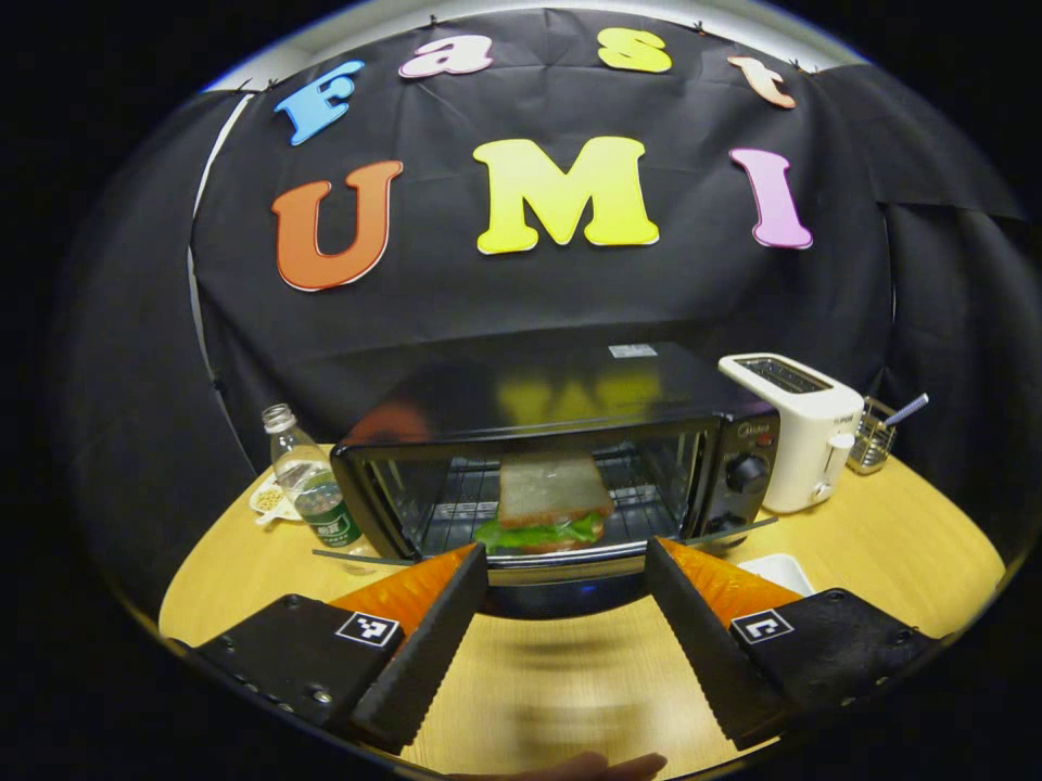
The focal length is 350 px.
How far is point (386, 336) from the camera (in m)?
0.550
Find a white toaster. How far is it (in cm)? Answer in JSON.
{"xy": [816, 402], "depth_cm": 27.7}
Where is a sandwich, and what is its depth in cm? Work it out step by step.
Location: (556, 506)
Edge pixels: (498, 503), (613, 503)
Size in pixels = 613 - 498 = 115 px
True size: about 9.3 cm
Distance from the camera = focal length * true size / size in pixels = 350 * 9.3 / 115 = 28.3 cm
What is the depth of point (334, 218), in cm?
46.5
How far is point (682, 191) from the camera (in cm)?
51.4
